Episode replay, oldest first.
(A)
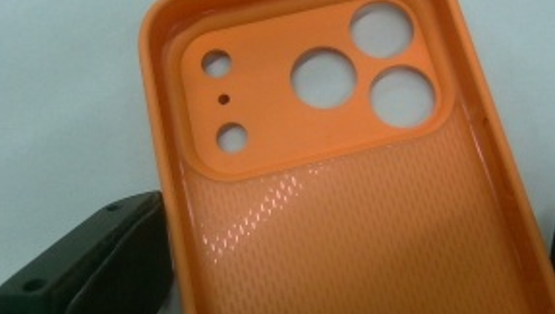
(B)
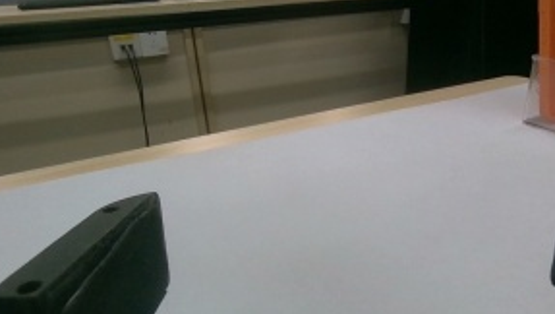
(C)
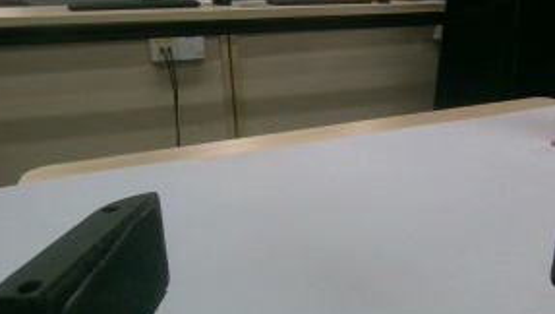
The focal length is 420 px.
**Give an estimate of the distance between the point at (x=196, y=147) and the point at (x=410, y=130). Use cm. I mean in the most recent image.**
26.1

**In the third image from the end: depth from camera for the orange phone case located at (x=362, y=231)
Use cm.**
9.4

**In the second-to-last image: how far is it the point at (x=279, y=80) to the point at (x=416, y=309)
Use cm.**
148.1

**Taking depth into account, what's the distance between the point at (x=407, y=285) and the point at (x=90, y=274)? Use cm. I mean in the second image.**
19.7

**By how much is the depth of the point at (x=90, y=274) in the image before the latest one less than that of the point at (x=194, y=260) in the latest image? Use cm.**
21.0

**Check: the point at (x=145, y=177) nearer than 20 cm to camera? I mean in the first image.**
yes

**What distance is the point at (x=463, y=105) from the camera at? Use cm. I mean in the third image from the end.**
9.9

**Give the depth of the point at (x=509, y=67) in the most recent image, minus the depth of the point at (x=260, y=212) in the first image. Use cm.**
127.8

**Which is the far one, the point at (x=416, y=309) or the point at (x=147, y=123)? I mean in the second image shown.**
point at (x=147, y=123)

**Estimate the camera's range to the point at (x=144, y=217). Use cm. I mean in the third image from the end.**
7.8

